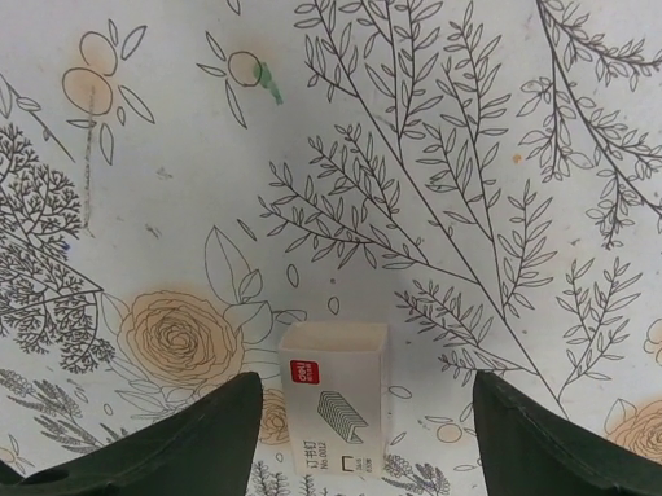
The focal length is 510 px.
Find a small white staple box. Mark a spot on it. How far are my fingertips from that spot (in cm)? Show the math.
Where the fingertips would meet: at (366, 382), depth: about 14.9 cm
Small white staple box: at (334, 361), depth: about 14.9 cm
Ahead = object depth - fingertip depth = 14.9 - 14.9 = 0.0 cm
Right of the fingertips: about -0.9 cm
Down from the fingertips: about -0.6 cm
Total distance = sqrt(ahead^2 + right^2 + down^2) = sqrt(0.0^2 + (-0.9)^2 + (-0.6)^2) = 1.1 cm
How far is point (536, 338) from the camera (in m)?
0.16
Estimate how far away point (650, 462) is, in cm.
8.3
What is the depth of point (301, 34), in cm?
12.0
